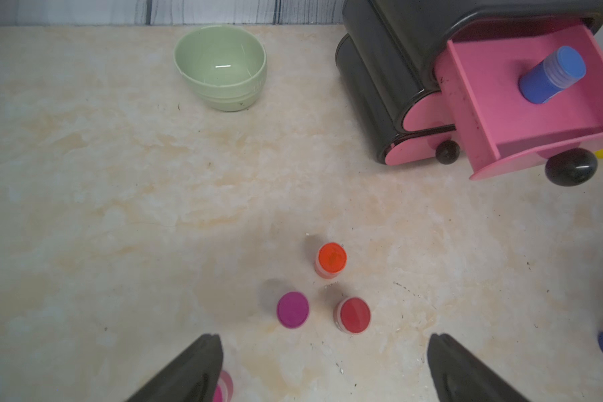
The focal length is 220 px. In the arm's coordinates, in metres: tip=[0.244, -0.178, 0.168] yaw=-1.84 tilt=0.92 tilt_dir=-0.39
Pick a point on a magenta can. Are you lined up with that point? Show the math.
Magenta can: at (292, 309)
Spot straight below the gripper: (294, 330)
Offset right in the image ≈ -0.005 m
Offset up in the image ≈ 0.017 m
Image right, in the arm's axes = (cos(yaw), sin(yaw)) = (cos(-1.84), sin(-1.84)) = (-0.266, -0.964)
Image up, in the arm's axes = (-sin(yaw), cos(yaw)) = (0.964, -0.266)
Move = offset right × image right + offset up × image up = -0.005 × (-0.266, -0.964) + 0.017 × (0.964, -0.266) = (0.018, 0.000) m
Target = tip + move = (0.244, -0.178) + (0.018, 0.000) = (0.262, -0.178) m
Length of the move = √(0.018² + 0.000²) = 0.018 m
Lined up (within 0.02 m)? 0.018 < 0.02, so yes
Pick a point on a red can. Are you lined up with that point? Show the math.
Red can: at (352, 314)
Spot straight below the gripper: (294, 330)
Offset right in the image ≈ 0.052 m
Offset up in the image ≈ 0.013 m
Image right, in the arm's axes = (cos(yaw), sin(yaw)) = (cos(-1.84), sin(-1.84)) = (-0.266, -0.964)
Image up, in the arm's axes = (-sin(yaw), cos(yaw)) = (0.964, -0.266)
Move = offset right × image right + offset up × image up = 0.052 × (-0.266, -0.964) + 0.013 × (0.964, -0.266) = (-0.001, -0.054) m
Target = tip + move = (0.244, -0.178) + (-0.001, -0.054) = (0.243, -0.232) m
Length of the move = √((-0.001)² + (-0.054)²) = 0.054 m
Lined up (within 0.02 m)? 0.054 ≥ 0.02, so no
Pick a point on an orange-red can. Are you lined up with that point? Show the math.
Orange-red can: at (332, 260)
Spot straight below the gripper: (294, 330)
Offset right in the image ≈ 0.035 m
Offset up in the image ≈ 0.061 m
Image right, in the arm's axes = (cos(yaw), sin(yaw)) = (cos(-1.84), sin(-1.84)) = (-0.266, -0.964)
Image up, in the arm's axes = (-sin(yaw), cos(yaw)) = (0.964, -0.266)
Move = offset right × image right + offset up × image up = 0.035 × (-0.266, -0.964) + 0.061 × (0.964, -0.266) = (0.049, -0.050) m
Target = tip + move = (0.244, -0.178) + (0.049, -0.050) = (0.293, -0.228) m
Length of the move = √(0.049² + (-0.050)²) = 0.070 m
Lined up (within 0.02 m)? 0.070 ≥ 0.02, so no
